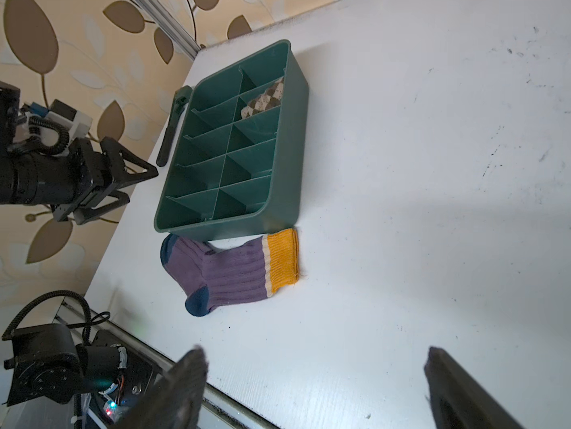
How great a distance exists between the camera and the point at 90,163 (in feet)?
1.19

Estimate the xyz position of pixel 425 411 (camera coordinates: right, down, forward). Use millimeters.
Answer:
(136, 177, 249)

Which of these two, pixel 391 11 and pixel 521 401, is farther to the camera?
pixel 391 11

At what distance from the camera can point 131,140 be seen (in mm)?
791

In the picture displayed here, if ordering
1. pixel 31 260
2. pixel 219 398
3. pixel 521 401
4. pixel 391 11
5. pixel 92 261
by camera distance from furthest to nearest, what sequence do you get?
pixel 92 261
pixel 31 260
pixel 391 11
pixel 219 398
pixel 521 401

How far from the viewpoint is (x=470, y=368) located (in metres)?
0.24

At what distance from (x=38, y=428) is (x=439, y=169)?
0.82m

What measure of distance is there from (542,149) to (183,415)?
1.233 feet

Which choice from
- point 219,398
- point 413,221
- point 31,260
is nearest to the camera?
point 413,221

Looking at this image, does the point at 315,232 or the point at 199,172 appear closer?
the point at 315,232

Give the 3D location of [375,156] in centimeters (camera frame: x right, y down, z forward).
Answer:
(13.2, -7.8, 37.7)

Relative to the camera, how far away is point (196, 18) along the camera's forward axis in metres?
0.78

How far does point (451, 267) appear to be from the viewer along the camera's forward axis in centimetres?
27.6

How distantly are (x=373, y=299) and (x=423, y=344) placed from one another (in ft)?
0.22

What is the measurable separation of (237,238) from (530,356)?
39.6 cm

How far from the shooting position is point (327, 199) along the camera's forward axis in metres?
0.40

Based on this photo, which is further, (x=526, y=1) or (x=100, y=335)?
(x=100, y=335)

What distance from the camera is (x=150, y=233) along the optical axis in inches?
24.66

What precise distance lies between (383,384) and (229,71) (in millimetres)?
535

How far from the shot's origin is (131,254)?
2.092 ft

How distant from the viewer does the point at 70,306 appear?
0.70 m

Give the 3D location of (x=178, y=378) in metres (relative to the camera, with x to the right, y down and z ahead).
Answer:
(-0.031, 0.045, 0.085)

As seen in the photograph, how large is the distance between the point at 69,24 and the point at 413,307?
2.913ft
